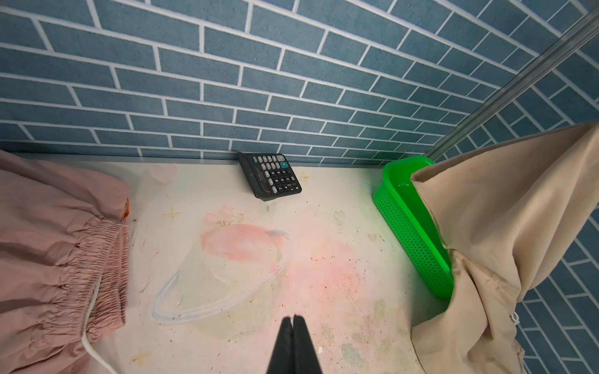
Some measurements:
Judging by eye, the basket at [406, 223] is 529 mm from the camera.
Of the spot at pixel [168, 175] and the spot at pixel [465, 88], the one sitting further away is the spot at pixel [465, 88].
Measured from the camera, the spot at pixel [246, 47] is 319 mm away.
Of the spot at pixel [529, 180] and the spot at pixel [423, 357], the camera is farther from the spot at pixel [423, 357].
